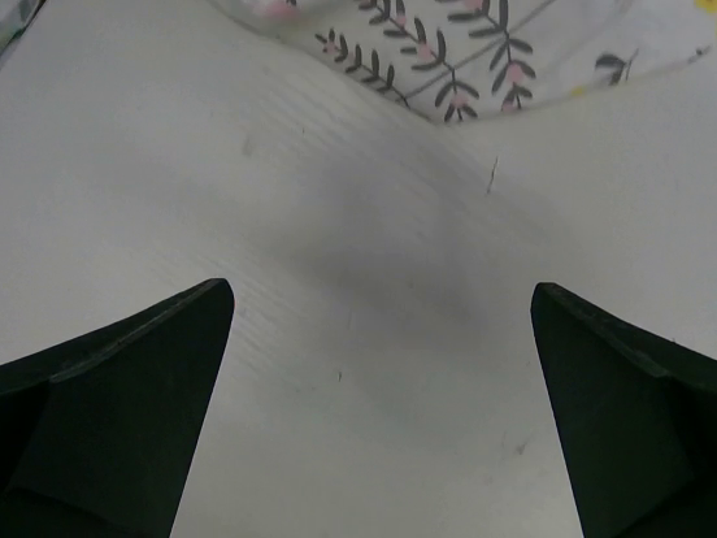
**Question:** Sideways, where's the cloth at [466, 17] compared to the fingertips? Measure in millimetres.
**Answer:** right by 33 mm

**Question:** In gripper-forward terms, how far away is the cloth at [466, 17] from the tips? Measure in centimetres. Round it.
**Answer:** 13 cm

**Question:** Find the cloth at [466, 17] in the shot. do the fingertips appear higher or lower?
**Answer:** lower

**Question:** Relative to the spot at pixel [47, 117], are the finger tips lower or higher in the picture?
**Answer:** lower

